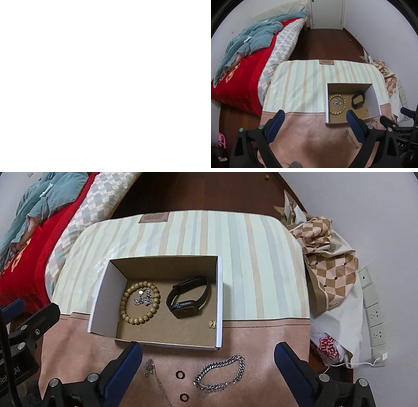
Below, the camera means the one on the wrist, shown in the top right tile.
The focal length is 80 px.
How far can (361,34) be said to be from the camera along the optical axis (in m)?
1.067

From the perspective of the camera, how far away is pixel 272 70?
0.369m

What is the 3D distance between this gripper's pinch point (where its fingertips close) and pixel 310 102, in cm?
16.0

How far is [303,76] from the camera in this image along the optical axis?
34.8cm

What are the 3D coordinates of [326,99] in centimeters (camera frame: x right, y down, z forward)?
(3.2, 3.3, 21.8)

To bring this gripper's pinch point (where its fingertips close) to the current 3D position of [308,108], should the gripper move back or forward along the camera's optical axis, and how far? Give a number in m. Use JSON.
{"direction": "forward", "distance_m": 0.145}

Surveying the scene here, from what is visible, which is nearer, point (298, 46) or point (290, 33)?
point (290, 33)

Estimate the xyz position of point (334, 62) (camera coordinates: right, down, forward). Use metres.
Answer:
(0.100, -0.133, 0.389)

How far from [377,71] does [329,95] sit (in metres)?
0.326

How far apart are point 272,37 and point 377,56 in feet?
4.266

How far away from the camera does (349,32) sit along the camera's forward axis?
150.6 cm

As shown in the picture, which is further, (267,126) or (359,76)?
(359,76)

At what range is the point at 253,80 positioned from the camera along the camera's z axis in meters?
0.288

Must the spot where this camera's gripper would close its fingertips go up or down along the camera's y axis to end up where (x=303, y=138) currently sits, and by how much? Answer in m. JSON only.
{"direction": "down", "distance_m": 0.134}

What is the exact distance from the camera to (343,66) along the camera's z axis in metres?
0.373

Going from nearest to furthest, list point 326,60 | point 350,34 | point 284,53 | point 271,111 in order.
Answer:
point 271,111, point 326,60, point 284,53, point 350,34

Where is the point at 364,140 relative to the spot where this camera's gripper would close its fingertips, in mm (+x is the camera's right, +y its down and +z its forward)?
(50, 18, -76)

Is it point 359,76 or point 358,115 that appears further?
point 359,76

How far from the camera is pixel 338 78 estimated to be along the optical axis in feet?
1.104

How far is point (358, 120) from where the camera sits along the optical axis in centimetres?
7.9

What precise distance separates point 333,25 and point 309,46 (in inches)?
50.11

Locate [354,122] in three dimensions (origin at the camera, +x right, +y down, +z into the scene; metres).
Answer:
(0.048, 0.042, 0.082)

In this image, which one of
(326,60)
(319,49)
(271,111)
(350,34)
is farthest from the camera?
(350,34)

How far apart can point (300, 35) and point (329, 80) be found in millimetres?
1797

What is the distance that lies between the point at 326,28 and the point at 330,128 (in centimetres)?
238.7

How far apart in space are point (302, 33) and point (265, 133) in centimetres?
211.2

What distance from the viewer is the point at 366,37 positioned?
946 mm
